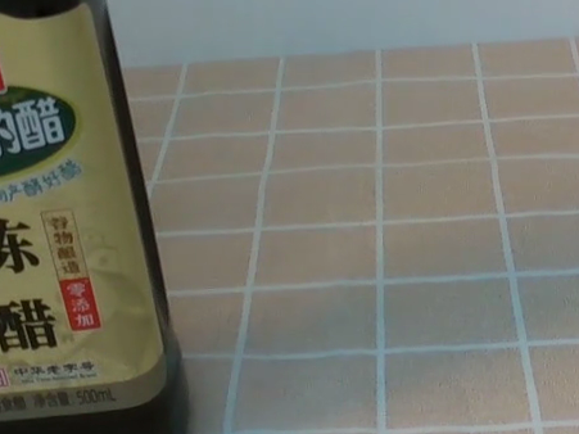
how far between the point at (277, 220) and the point at (234, 380)
(in cm) Just the number. 9.9
For my depth test, please say which of the point at (387, 188) and the point at (10, 433) is the farther object. point at (387, 188)
Looking at this photo, what's the depth of the point at (58, 198), in cm? Just the number. 28.7
